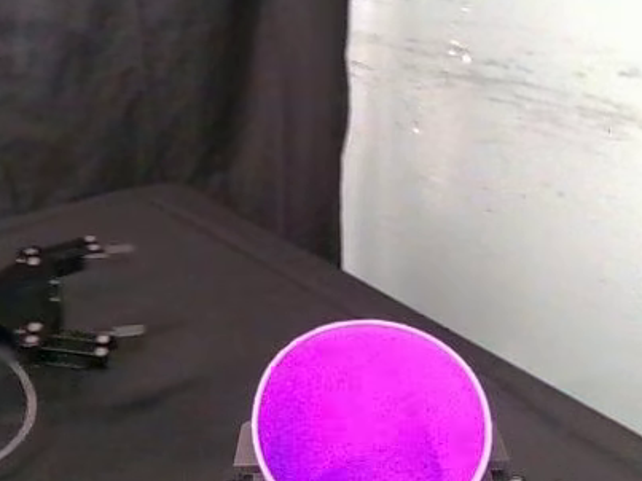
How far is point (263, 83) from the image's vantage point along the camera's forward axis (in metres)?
0.910

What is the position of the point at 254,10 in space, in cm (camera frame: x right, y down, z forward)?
(-9.1, -31.4, 86.0)

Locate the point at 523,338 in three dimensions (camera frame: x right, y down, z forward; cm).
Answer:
(27.5, 13.3, 84.7)

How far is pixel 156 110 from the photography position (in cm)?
85.2

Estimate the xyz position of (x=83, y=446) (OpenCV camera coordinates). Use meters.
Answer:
(-0.167, 0.145, 0.439)

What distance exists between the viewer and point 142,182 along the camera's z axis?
2.939 ft

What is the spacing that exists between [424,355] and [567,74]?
23.99 inches

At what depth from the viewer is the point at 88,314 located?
59.6 cm

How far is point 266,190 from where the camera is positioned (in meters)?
0.978

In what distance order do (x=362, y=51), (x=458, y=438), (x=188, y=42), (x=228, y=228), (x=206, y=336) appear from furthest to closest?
(x=362, y=51) > (x=188, y=42) > (x=228, y=228) > (x=206, y=336) > (x=458, y=438)

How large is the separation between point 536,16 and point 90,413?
608mm

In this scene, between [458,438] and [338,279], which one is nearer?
[458,438]

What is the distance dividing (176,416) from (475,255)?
0.532 meters

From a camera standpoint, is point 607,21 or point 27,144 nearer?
point 607,21

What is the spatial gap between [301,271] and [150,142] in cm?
34.1

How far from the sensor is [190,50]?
32.93 inches

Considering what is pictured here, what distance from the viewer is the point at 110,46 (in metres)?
0.782

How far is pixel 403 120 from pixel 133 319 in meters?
0.504

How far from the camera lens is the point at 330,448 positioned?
7.45 inches

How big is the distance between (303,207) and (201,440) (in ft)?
1.833

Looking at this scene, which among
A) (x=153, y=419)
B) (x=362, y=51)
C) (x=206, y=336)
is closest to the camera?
(x=153, y=419)

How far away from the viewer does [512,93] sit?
2.469ft

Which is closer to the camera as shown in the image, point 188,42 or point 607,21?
point 607,21
